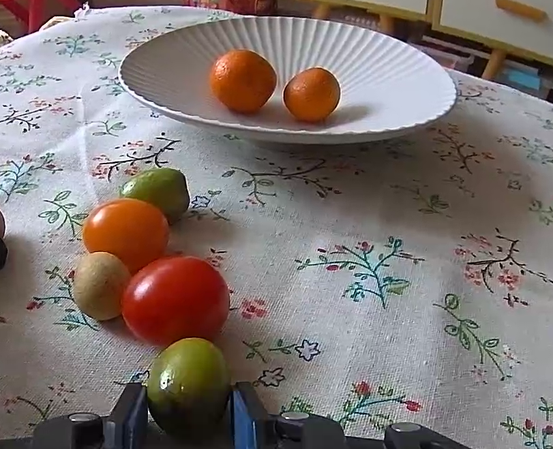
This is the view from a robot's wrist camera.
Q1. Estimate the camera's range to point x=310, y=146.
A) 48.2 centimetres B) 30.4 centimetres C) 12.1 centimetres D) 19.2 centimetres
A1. B

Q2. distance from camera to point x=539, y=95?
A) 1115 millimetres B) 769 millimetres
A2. A

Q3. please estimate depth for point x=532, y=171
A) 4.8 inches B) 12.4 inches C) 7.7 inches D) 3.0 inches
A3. B

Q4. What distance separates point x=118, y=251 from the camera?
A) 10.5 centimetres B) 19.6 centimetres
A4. B

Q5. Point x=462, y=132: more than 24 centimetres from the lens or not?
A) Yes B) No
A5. A

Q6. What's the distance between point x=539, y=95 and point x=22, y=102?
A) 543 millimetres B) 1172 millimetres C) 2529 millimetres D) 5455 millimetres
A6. B

